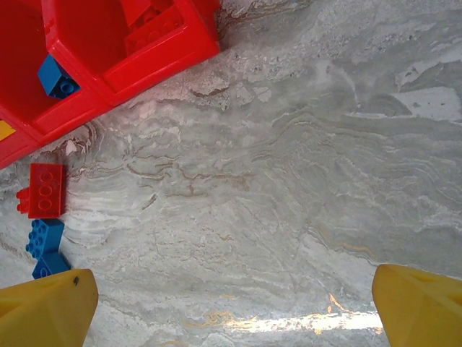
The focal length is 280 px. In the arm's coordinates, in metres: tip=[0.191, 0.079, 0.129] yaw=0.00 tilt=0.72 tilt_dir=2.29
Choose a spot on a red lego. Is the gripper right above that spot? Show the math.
Red lego: at (42, 199)
Where the gripper would land: (319, 235)
Gap right in the picture ≈ -0.309 m
Gap up in the picture ≈ 0.027 m
Picture right, in the arm's axes = (cos(yaw), sin(yaw)) = (cos(0.00), sin(0.00)) = (1.000, 0.000)
Picture up, in the arm's axes = (-sin(yaw), cos(yaw)) = (0.000, 1.000)
Move = gap right · picture right + gap up · picture up = -0.309 · (1.000, 0.000) + 0.027 · (0.000, 1.000) = (-0.309, 0.027) m
Target = tip + move = (0.191, 0.079) + (-0.309, 0.027) = (-0.118, 0.106) m
Distance to move = √((-0.309)² + 0.027²) = 0.310 m
Lined up (within 0.02 m)? 0.310 ≥ 0.02, so no
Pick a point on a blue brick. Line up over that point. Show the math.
Blue brick: at (45, 235)
Where the gripper would land: (319, 235)
Gap right in the picture ≈ -0.311 m
Gap up in the picture ≈ -0.015 m
Picture right, in the arm's axes = (cos(yaw), sin(yaw)) = (cos(0.00), sin(0.00)) = (1.000, 0.000)
Picture up, in the arm's axes = (-sin(yaw), cos(yaw)) = (0.000, 1.000)
Move = gap right · picture right + gap up · picture up = -0.311 · (1.000, 0.000) + (-0.015) · (0.000, 1.000) = (-0.311, -0.015) m
Target = tip + move = (0.191, 0.079) + (-0.311, -0.015) = (-0.120, 0.064) m
Distance to move = √((-0.311)² + (-0.015)²) = 0.311 m
Already lined up (within 0.02 m)? 0.311 ≥ 0.02, so no
